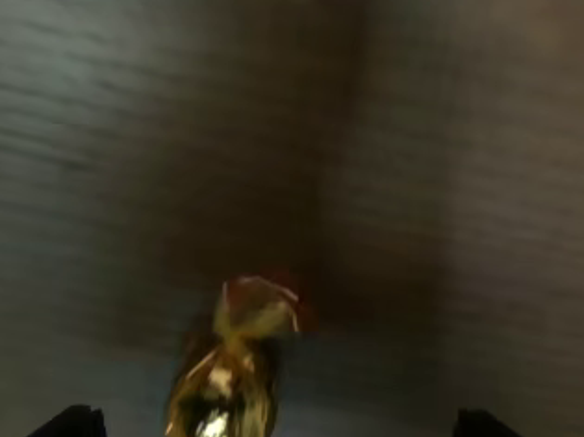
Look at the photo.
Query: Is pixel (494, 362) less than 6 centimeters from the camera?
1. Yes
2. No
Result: 2. No
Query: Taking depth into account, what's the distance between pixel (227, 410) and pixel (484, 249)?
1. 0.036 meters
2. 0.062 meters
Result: 2. 0.062 meters
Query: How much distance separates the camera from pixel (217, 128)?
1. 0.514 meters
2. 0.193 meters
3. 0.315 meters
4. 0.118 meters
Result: 4. 0.118 meters
